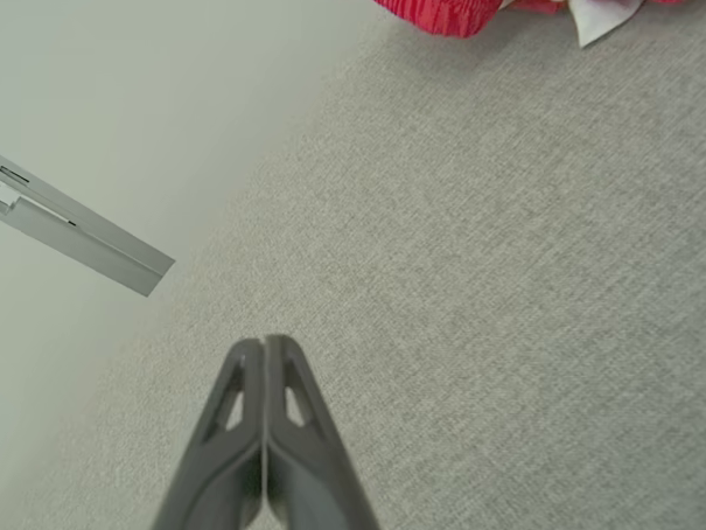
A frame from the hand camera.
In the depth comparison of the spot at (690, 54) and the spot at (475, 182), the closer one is the spot at (690, 54).
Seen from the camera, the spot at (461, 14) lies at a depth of 24.5 cm.
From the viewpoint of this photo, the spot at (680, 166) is 17.9 cm away.
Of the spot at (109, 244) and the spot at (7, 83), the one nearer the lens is the spot at (7, 83).
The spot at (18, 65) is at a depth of 59.9 cm.
